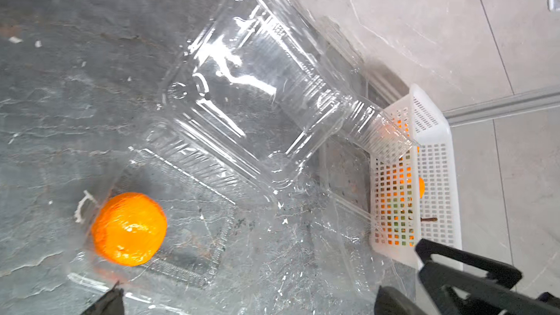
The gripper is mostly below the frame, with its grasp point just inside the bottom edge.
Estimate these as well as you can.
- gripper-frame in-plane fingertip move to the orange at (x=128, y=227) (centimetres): left 9.8, down 4.8
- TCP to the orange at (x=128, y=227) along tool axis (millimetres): 98
